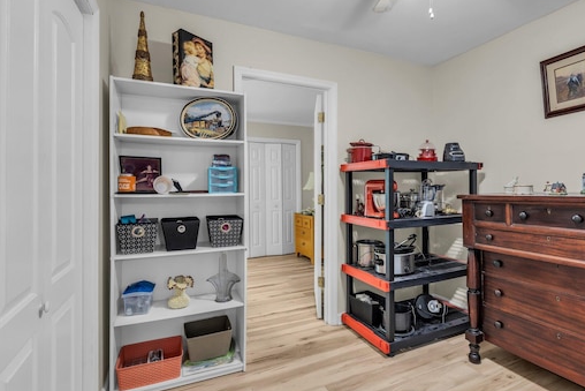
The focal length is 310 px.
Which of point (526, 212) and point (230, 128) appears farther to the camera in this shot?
point (230, 128)

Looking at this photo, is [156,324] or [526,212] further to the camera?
[156,324]

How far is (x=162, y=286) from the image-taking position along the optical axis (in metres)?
2.23

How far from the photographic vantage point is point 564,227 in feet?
4.97

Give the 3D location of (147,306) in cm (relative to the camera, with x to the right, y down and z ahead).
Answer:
(-88, 68, 202)

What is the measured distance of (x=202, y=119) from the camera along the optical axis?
2.17m

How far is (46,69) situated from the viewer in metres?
1.14

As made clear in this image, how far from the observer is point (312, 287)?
3789 millimetres

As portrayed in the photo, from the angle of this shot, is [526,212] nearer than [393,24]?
Yes

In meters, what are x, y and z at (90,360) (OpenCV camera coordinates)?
(-0.96, 0.79, 1.59)

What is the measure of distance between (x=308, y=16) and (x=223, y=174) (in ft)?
4.35

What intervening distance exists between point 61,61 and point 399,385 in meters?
2.38

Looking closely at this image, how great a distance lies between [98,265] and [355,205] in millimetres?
1967

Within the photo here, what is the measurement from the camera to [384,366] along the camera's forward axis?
6.89ft

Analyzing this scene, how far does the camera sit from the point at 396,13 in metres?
2.16

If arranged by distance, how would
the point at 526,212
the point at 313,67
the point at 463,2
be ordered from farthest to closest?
the point at 313,67, the point at 463,2, the point at 526,212

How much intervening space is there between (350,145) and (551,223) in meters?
1.58

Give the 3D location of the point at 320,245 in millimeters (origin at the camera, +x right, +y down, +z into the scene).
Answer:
(277, 459, 2877)

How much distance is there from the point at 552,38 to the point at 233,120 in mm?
2422

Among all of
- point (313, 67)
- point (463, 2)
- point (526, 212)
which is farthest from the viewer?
point (313, 67)

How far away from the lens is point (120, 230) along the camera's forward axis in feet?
6.26

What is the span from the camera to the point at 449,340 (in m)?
2.37

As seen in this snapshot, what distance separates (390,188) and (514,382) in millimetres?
1409
